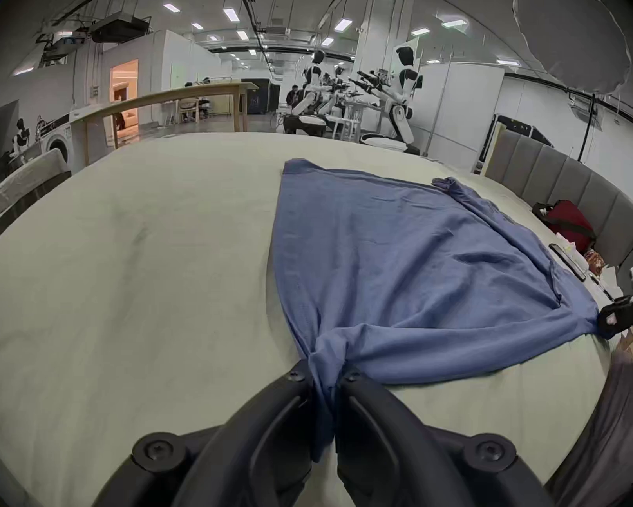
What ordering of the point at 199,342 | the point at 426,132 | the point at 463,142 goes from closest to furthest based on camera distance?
the point at 199,342
the point at 463,142
the point at 426,132

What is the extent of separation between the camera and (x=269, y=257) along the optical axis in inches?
8.14

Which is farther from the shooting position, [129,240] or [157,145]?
[157,145]

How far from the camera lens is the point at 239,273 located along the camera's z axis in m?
0.185

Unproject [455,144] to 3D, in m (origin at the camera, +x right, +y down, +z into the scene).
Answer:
(1.895, -1.531, 2.444)

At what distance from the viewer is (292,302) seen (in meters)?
0.163

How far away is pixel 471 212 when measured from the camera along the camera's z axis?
406 mm

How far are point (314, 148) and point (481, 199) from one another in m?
0.520

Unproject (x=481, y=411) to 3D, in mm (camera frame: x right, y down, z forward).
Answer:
(118, 112, 102)

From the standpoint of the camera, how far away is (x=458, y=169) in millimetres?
990

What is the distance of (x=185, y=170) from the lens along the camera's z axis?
399mm

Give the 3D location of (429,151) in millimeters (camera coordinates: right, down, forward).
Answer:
(1760, -1630, 2975)

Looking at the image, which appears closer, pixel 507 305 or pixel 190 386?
pixel 190 386

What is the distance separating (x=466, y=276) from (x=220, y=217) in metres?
0.299

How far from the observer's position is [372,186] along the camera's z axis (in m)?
0.407

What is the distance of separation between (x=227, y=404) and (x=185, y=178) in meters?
0.395

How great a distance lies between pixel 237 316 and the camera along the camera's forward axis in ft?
0.493

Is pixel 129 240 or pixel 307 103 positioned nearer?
pixel 129 240

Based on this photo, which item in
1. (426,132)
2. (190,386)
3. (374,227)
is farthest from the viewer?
(426,132)

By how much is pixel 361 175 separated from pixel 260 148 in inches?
13.21

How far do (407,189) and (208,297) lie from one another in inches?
16.50

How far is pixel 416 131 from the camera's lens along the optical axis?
3204 mm

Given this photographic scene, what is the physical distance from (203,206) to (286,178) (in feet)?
0.534
